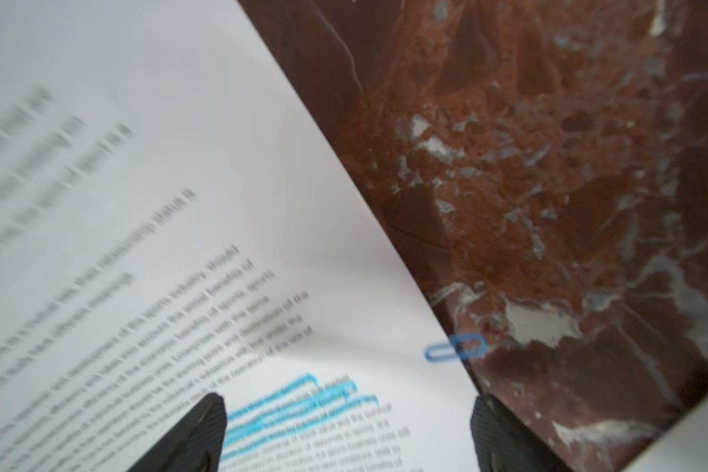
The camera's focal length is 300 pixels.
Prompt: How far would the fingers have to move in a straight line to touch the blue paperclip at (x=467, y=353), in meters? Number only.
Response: 0.046

